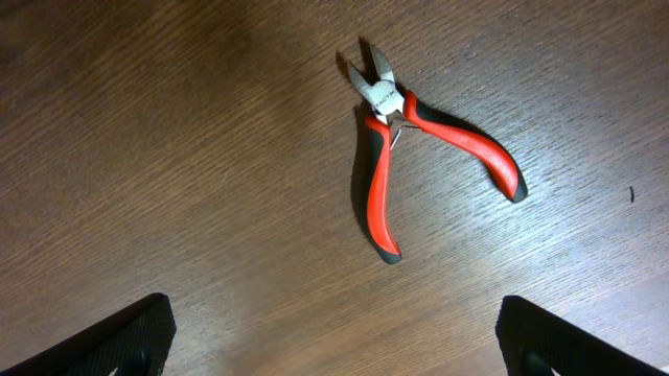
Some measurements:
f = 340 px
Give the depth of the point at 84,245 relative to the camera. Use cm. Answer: It's about 19.1 cm away.
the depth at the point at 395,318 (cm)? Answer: The point at 395,318 sits about 21.8 cm away.
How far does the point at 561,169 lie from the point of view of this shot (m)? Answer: 0.177 m, roughly.
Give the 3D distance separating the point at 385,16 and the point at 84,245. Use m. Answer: Close to 0.201 m.
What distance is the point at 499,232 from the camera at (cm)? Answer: It's 19.2 cm away.
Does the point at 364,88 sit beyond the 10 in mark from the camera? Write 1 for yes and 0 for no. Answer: 0
